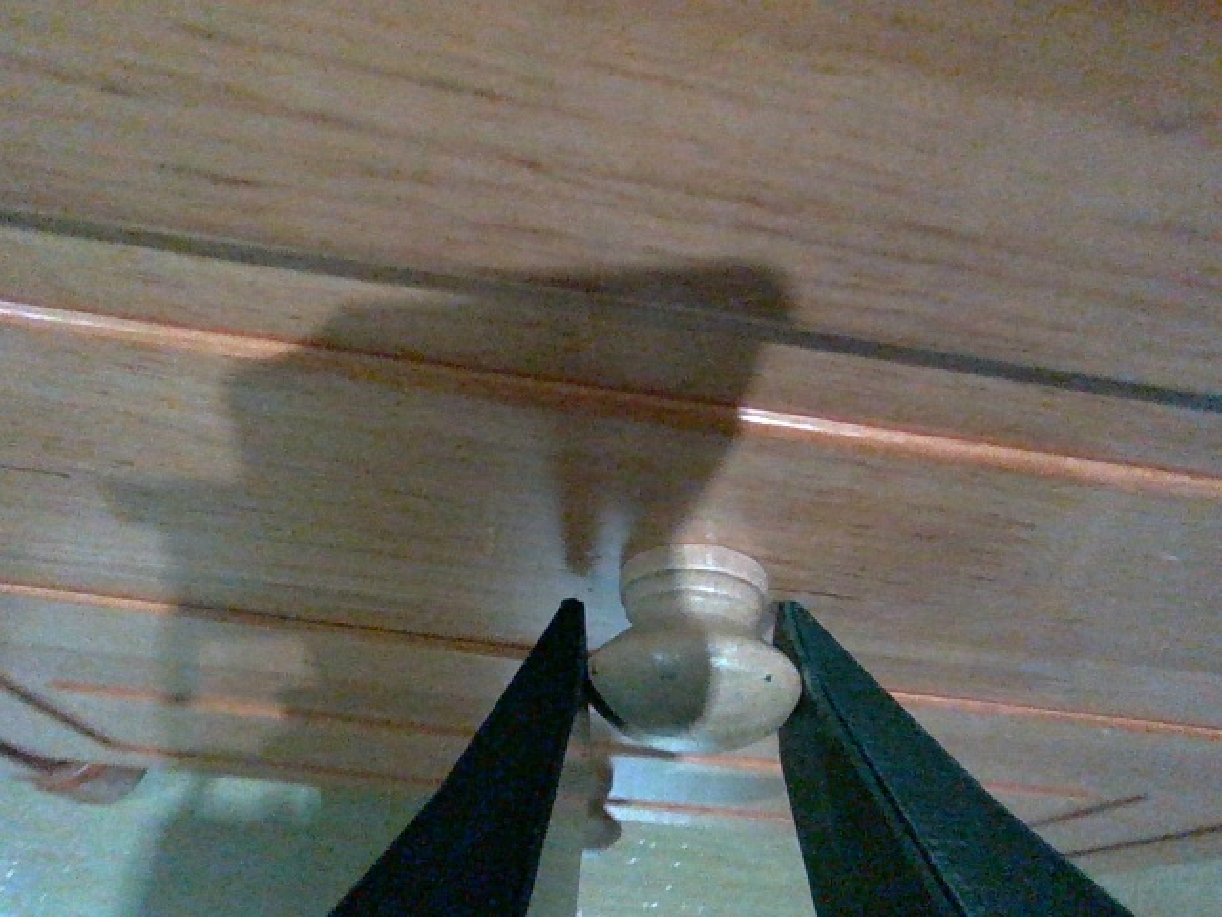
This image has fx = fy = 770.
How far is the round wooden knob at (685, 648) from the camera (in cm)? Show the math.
Real size ≈ 2.4 cm
Endpoints: (653, 551), (718, 749)
Apparent size = √((718 − 653)² + (749 − 551)²) = 208 px
Depth = focal length × real size ÷ apparent size = 770 × 2.4 ÷ 208 = 8.9 cm
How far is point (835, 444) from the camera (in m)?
0.08
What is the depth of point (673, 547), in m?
0.09
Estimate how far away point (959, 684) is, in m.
0.12
